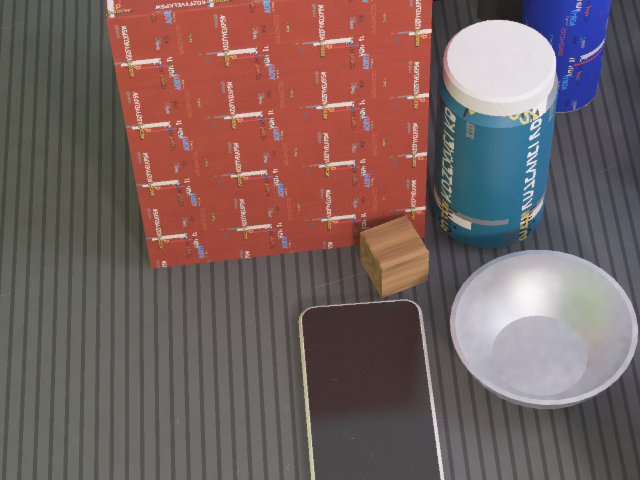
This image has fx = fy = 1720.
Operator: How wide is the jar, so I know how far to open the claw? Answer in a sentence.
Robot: It's about 6.6 cm across.
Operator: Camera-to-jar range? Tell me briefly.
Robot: Roughly 96.0 cm.
